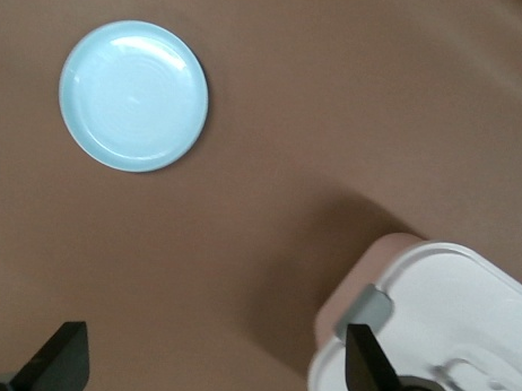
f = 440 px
the light blue plate at (133, 89) camera depth	557 mm
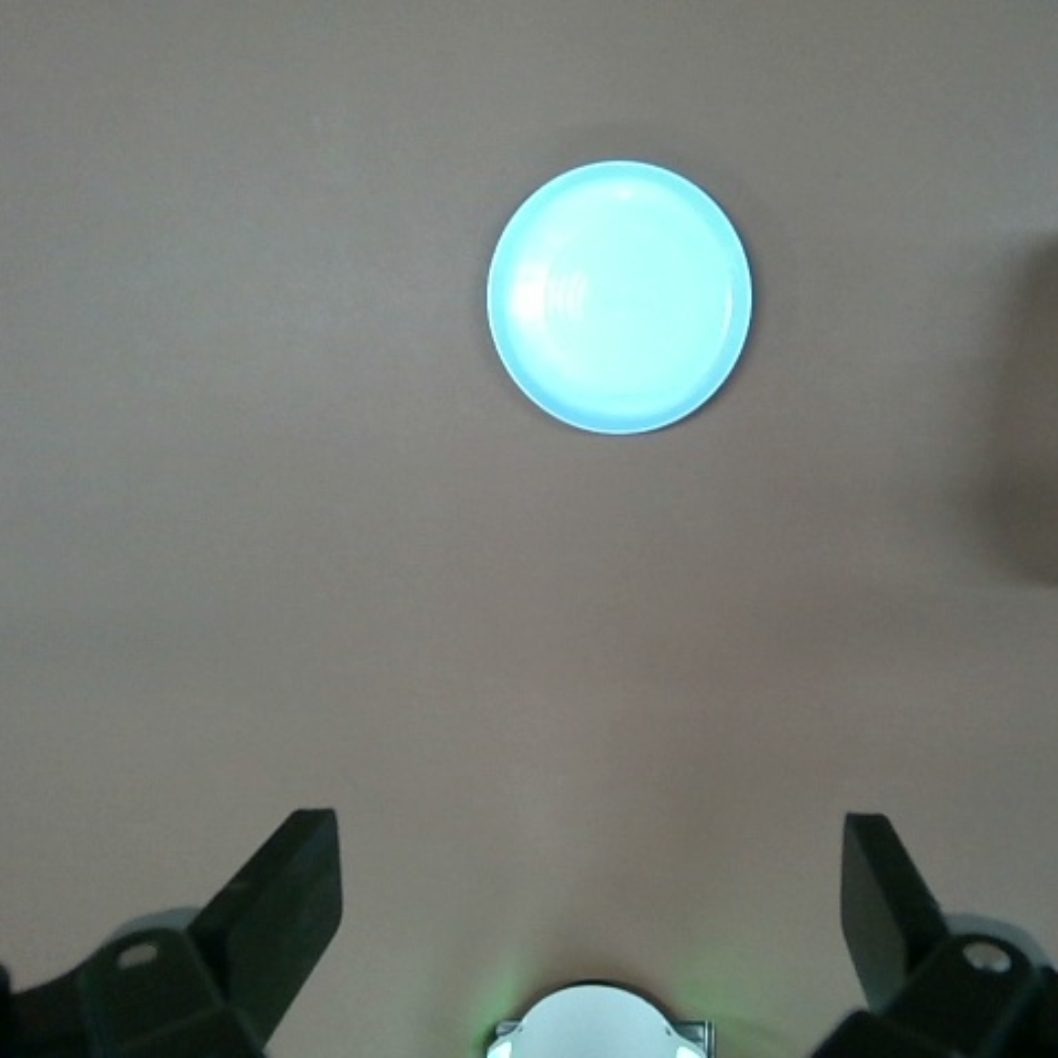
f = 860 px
the light blue plate at (620, 270) camera depth	604 mm
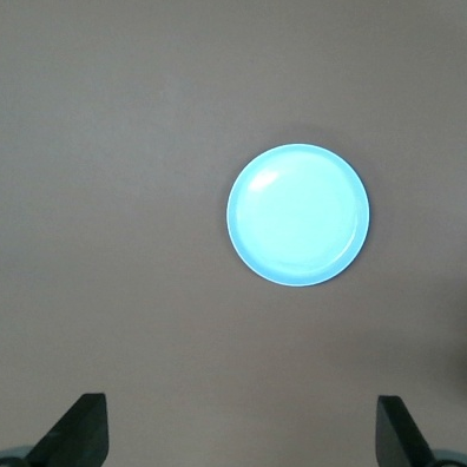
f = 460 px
the light blue plate at (298, 202) camera depth	607 mm
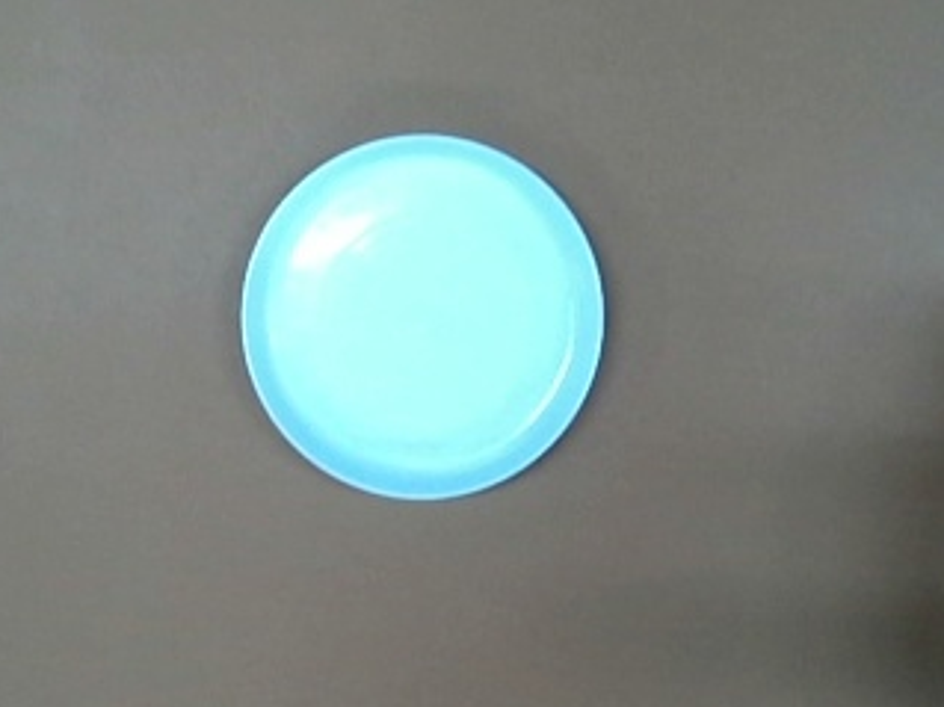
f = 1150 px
the light blue plate at (421, 306) camera depth	598 mm
